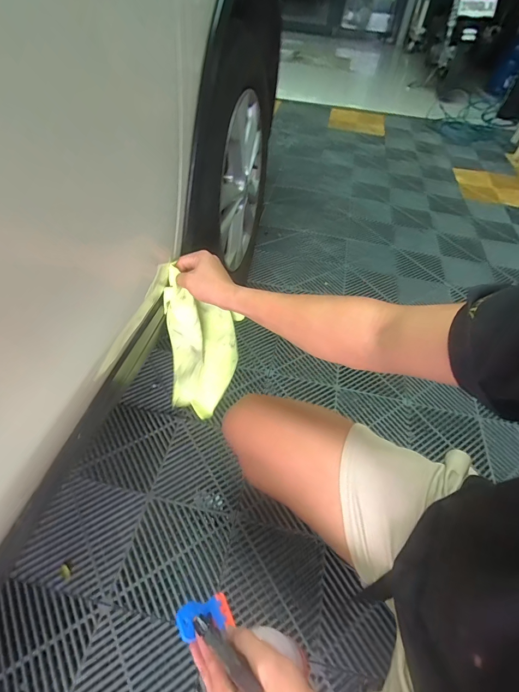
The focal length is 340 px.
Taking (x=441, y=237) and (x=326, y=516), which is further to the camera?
(x=441, y=237)

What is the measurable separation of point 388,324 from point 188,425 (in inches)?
24.37

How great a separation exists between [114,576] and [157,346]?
575 millimetres

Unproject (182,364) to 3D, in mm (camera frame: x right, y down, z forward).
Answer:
(-176, 43, 774)

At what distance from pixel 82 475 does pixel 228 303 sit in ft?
1.80

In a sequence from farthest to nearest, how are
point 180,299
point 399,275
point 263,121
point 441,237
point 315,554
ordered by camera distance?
point 441,237, point 399,275, point 263,121, point 315,554, point 180,299

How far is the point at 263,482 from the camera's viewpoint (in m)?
0.54

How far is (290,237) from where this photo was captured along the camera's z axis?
146.3cm

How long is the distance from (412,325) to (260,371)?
644mm

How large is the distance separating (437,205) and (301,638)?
1851mm

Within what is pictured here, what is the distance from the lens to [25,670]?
56.0cm

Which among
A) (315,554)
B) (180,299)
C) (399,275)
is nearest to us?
(180,299)

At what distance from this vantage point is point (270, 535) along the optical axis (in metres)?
0.71

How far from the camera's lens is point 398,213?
1621 millimetres

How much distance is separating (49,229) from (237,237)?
513 mm

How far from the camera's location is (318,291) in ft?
4.11

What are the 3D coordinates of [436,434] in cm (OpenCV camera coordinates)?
(46.5, 23.3, 89.5)

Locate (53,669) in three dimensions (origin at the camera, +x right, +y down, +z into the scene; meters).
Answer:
(-0.347, 0.544, 0.566)

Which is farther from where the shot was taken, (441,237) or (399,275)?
(441,237)

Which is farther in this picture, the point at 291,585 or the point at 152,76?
the point at 291,585

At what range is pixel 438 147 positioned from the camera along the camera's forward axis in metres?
2.31

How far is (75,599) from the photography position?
2.049ft

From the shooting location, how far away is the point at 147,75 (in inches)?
21.20
